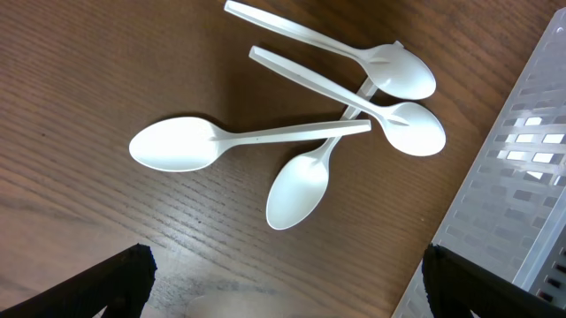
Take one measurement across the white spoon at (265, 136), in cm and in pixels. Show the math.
Actual size ≈ 16.9 cm
Endpoints: (129, 149), (369, 127)
Size in the image = √((369 - 129)² + (149 - 127)²) = 241 px
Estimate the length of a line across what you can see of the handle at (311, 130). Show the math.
Actual size ≈ 9.9 cm
Endpoints: (233, 139), (370, 125)
Size in the image = √((370 - 233)² + (139 - 125)²) = 138 px
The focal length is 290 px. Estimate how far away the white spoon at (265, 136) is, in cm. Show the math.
Depth = focal length · actual size / size in the image = 290 · 16.9 / 241 = 20.3 cm
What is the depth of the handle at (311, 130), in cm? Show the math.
Depth = focal length · actual size / size in the image = 290 · 9.9 / 138 = 20.8 cm
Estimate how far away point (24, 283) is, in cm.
20.5
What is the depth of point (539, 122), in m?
0.19
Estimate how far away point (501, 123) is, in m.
0.23
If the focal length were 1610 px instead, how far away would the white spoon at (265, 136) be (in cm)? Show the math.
Depth = focal length · actual size / size in the image = 1610 · 16.9 / 241 = 112.9 cm
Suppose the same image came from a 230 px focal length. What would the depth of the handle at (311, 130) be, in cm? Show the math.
Depth = focal length · actual size / size in the image = 230 · 9.9 / 138 = 16.5 cm
